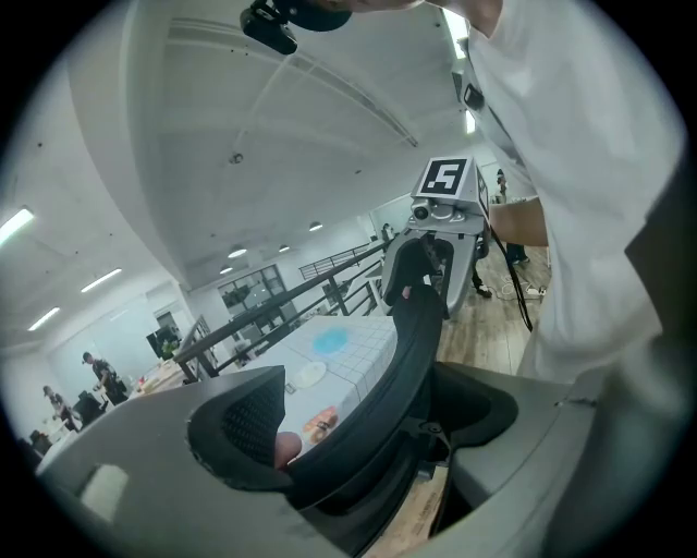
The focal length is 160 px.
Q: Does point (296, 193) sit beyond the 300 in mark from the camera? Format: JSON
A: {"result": false}
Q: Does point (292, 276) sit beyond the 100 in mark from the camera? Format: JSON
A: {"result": true}
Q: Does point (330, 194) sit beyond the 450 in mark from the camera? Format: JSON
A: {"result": false}
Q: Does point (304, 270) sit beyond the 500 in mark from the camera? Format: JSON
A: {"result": false}
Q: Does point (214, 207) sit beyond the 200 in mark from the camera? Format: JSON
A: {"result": false}
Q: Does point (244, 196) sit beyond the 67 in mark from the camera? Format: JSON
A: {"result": true}
